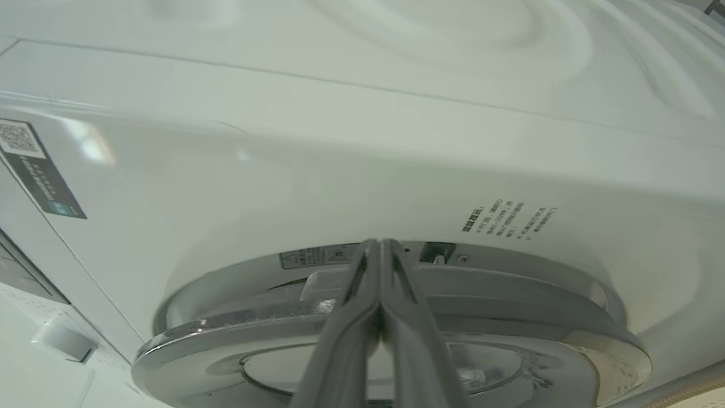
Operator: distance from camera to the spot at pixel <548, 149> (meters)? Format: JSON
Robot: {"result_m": 0.162}
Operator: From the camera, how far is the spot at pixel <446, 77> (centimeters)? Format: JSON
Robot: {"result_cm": 18.3}
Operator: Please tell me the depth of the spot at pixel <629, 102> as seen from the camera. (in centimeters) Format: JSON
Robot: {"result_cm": 20.1}
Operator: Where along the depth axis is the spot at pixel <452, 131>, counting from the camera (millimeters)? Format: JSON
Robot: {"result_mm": 158}
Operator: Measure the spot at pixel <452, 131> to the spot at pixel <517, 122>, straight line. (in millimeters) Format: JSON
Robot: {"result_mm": 36}
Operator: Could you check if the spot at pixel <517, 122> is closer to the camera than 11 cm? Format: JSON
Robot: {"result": false}
